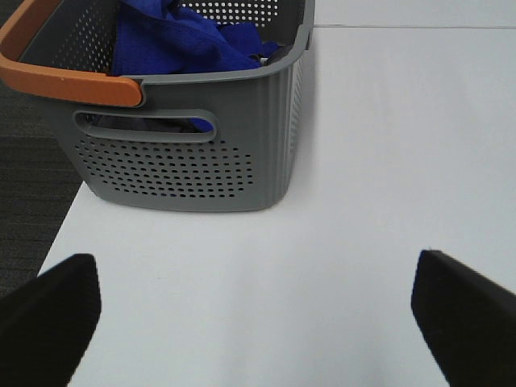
Prompt: If the gripper sweeps from the far left of the camera view to the far right, does it pass the orange handle after or before passing its current position?
Response: before

Prompt: If the deep-blue towel seen at (173, 41) were pushed directly toward the centre of the photo, which way would it move in the image, right or left?
Response: right

Prompt: Suppose the orange handle stays put and the gripper edges right from the camera's view. Does the gap between them shrink?
Response: no

